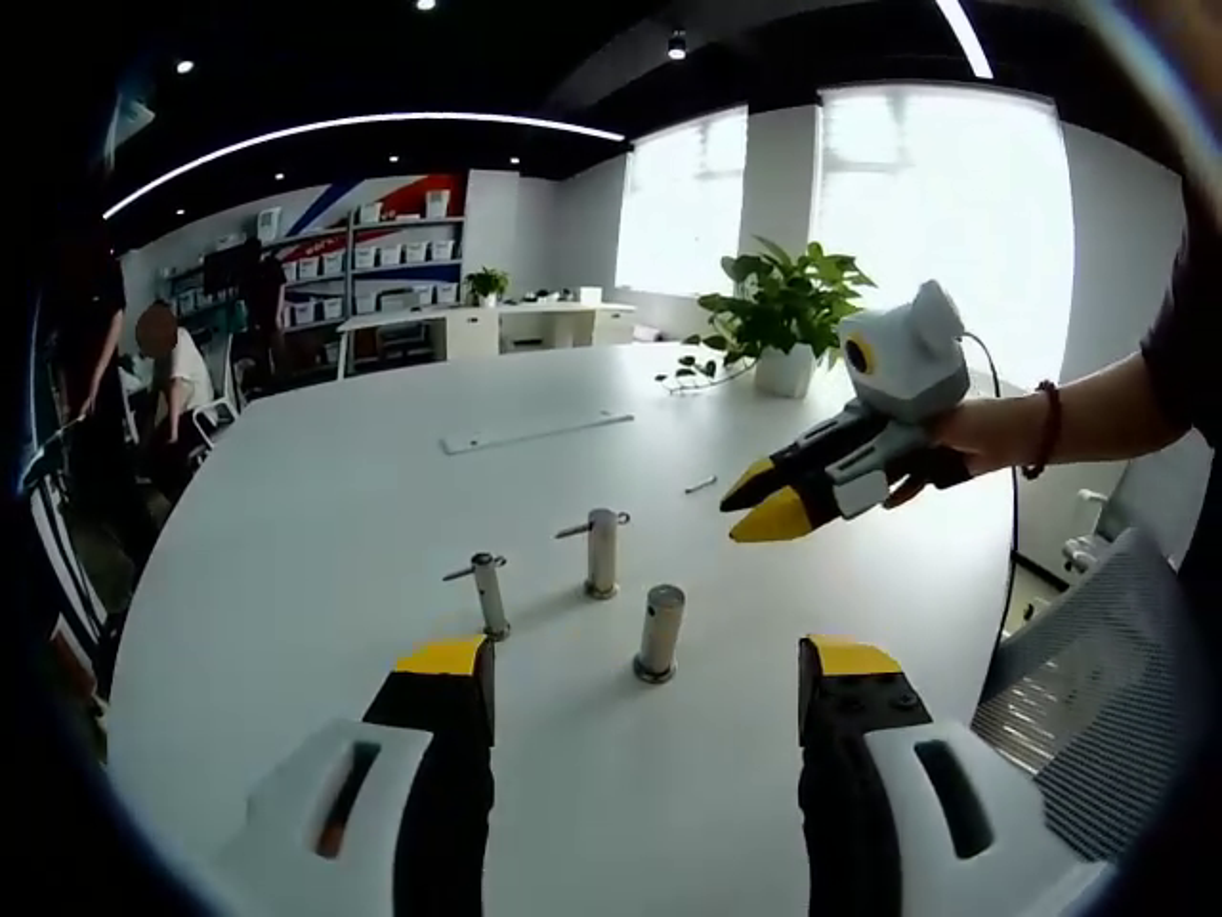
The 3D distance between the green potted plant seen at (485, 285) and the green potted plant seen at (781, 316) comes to 3.004 metres.
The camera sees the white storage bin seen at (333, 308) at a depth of 3.611 metres.
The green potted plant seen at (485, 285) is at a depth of 3.004 metres.
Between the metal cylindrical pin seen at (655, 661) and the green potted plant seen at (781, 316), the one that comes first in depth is the metal cylindrical pin.
